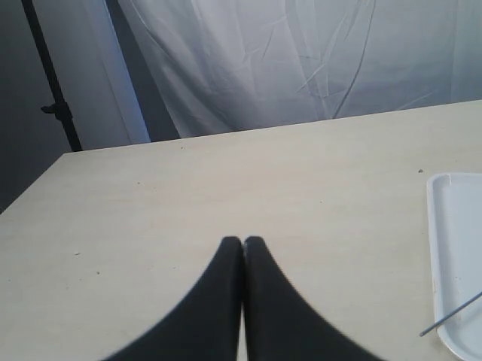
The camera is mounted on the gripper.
Moving sideways at a steady speed, the thin metal skewer at pixel (461, 307) would exit the picture slowest by heading which way, left or right?
[A] right
[B] left
B
Once the photo is flipped left to right, which side of the frame holds the thin metal skewer at pixel (461, 307), right or left?
[A] left
[B] right
A
